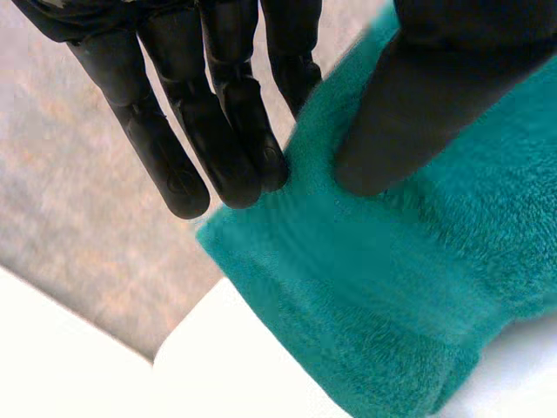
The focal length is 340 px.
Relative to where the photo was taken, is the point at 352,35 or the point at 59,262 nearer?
the point at 59,262

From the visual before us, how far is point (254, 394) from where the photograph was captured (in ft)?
1.364

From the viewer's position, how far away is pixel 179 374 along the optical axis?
1.882ft

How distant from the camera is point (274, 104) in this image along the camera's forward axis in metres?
0.708

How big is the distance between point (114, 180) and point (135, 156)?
0.059 metres

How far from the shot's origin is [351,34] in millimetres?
739

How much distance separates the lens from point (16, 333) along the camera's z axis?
1.768 feet

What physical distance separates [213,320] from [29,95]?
492 mm

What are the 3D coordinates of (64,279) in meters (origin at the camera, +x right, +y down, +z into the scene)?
(-0.395, 0.124, 0.624)

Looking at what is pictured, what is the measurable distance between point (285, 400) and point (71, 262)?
0.476 metres

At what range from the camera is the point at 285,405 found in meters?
0.367

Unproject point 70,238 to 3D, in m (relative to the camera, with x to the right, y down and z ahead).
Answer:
(-0.380, 0.048, 0.616)

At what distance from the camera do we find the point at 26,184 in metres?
0.578

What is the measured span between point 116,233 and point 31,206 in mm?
142

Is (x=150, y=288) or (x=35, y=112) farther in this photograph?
(x=150, y=288)

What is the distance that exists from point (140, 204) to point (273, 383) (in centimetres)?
41.7

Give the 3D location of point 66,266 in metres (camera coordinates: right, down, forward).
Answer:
(-0.390, 0.101, 0.622)

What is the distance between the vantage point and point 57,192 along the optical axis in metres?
0.596

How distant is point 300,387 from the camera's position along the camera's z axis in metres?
0.372

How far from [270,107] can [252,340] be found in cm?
45.5
